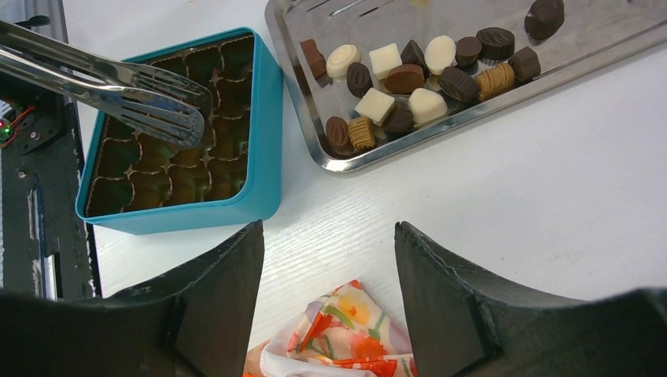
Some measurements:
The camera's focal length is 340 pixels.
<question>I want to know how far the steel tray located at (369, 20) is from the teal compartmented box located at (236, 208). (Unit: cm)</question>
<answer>24.5 centimetres</answer>
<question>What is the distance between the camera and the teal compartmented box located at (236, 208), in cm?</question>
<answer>28.0 centimetres</answer>
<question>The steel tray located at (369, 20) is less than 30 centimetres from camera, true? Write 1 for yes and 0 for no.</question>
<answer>0</answer>
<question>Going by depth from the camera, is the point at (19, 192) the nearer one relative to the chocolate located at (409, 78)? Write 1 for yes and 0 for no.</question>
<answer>0</answer>
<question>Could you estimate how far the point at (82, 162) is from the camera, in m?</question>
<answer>0.421 metres</answer>
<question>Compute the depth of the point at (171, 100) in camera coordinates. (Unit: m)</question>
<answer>0.232 metres</answer>
